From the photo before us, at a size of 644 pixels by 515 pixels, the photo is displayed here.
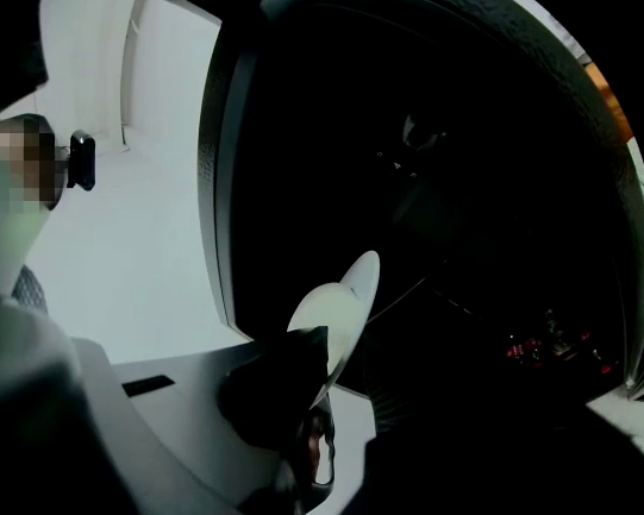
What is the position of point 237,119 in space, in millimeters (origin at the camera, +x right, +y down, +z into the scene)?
(-36, -54, 58)

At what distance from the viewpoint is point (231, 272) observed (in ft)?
0.431

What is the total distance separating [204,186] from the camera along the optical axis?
88 millimetres

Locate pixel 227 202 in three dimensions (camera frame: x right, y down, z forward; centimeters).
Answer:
(-5.0, -2.8, 8.8)

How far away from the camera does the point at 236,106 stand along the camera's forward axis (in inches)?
2.17

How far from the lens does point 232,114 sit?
58mm

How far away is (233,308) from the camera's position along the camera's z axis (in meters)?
0.178

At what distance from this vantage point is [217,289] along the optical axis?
166 millimetres

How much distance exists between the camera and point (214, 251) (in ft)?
0.405

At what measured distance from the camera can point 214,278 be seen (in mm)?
154

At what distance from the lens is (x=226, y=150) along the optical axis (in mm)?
69

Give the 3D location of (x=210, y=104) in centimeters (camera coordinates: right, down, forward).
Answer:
(-5.1, -6.5, 5.7)
